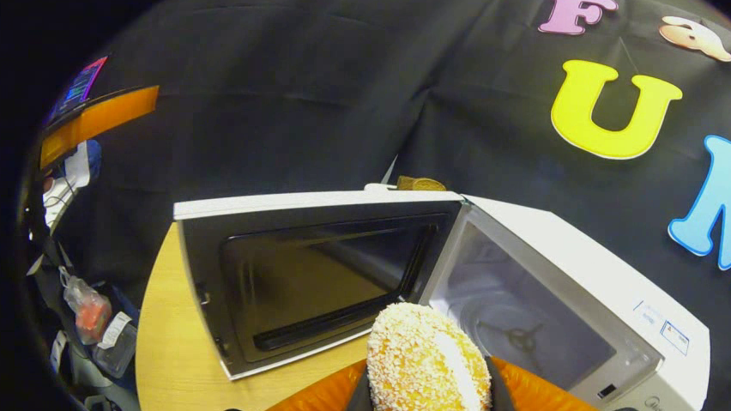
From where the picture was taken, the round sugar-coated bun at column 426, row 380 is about 0.09 m away.
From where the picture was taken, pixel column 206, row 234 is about 0.18 m away.
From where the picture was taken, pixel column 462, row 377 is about 0.09 m away.
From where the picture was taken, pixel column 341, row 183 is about 1.19 m away.
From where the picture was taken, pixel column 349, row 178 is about 1.16 m away.
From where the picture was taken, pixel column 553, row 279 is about 0.21 m away.
